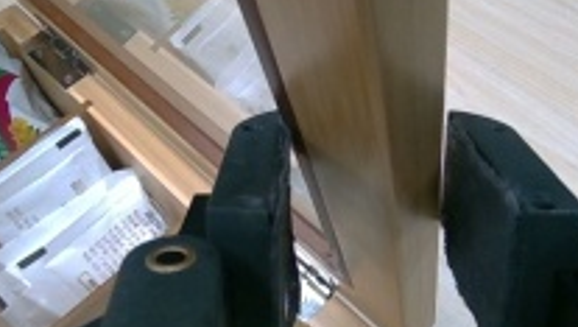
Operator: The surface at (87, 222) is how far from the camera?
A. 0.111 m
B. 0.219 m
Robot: B
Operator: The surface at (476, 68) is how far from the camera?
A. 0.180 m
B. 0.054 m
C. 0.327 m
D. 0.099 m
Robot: C
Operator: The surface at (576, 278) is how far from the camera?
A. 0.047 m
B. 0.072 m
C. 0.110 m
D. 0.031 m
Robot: B
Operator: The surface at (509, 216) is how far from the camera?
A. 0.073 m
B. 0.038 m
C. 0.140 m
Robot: A
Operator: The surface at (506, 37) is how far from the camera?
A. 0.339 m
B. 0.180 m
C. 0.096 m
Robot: A
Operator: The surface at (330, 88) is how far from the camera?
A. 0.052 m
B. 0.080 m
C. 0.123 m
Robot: B
